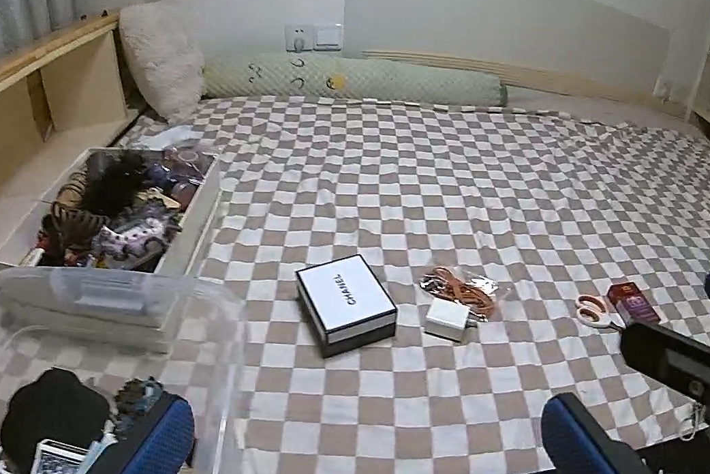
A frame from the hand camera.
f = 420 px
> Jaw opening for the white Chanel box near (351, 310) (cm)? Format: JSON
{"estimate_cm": 9.8}
